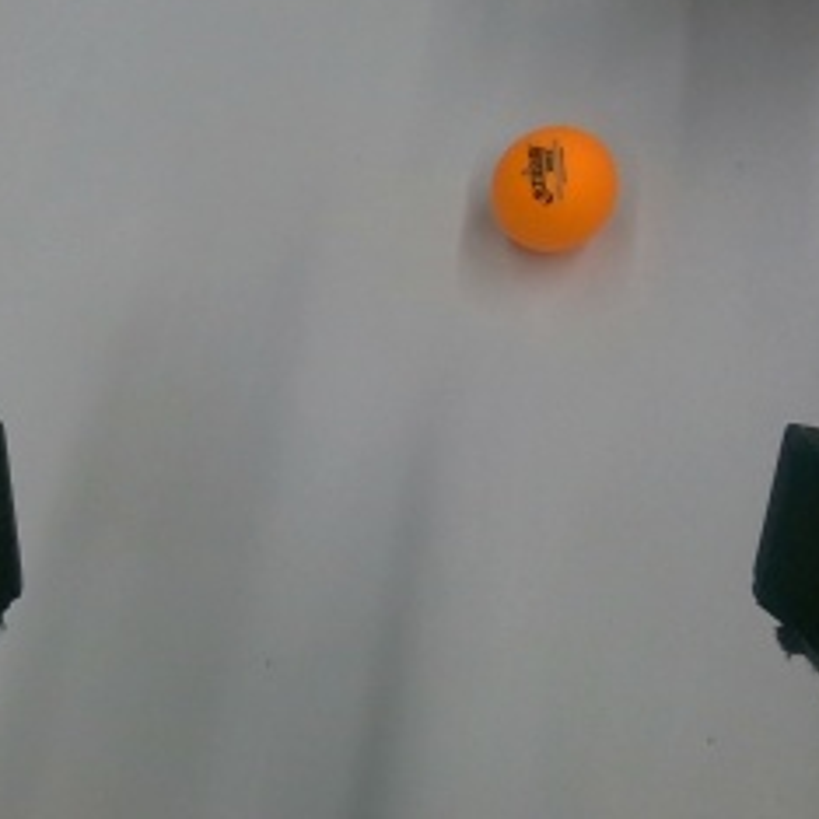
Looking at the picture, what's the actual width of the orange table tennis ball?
3.8 centimeters
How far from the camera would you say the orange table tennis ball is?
23.7 centimeters
